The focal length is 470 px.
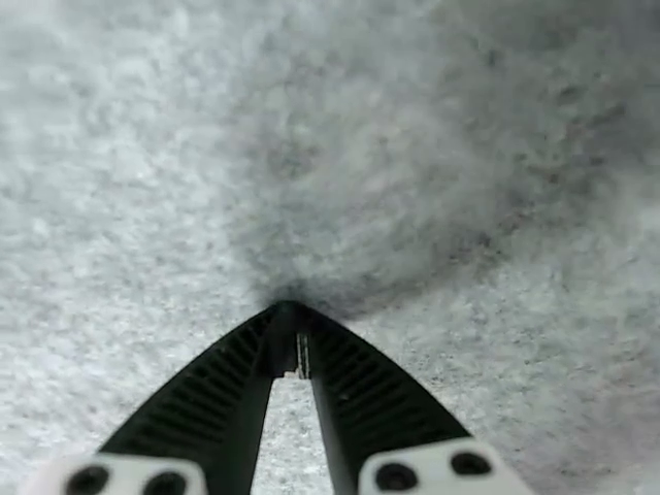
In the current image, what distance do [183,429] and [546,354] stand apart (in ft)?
0.29

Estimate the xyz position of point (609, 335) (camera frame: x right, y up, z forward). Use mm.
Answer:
(72, -23, 115)

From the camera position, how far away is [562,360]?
0.12 metres

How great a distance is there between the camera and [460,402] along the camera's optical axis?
135 millimetres

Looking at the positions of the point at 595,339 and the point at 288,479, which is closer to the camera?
the point at 595,339

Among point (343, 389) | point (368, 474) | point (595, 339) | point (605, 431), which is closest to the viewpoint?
point (368, 474)

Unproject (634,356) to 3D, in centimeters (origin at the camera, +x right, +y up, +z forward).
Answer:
(8.3, -3.0, 12.3)

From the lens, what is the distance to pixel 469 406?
5.43 inches

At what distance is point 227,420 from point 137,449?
0.02m

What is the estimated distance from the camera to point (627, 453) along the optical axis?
0.17m

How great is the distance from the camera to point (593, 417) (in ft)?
0.49

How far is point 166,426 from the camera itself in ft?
0.28

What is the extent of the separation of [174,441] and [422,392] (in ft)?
0.15

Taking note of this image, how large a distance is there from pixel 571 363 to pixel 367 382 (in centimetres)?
6.3

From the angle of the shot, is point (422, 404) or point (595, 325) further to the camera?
point (595, 325)

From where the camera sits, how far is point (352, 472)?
7.7 centimetres

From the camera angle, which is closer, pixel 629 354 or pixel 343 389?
pixel 343 389

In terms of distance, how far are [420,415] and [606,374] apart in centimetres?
7.4

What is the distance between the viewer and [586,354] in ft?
0.40

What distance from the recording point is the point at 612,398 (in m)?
0.14

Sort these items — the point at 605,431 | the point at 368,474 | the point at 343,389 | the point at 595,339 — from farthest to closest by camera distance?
1. the point at 605,431
2. the point at 595,339
3. the point at 343,389
4. the point at 368,474

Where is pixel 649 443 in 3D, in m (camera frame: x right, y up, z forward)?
(0.120, -0.073, 0.168)

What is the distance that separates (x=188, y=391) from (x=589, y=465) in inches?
6.50
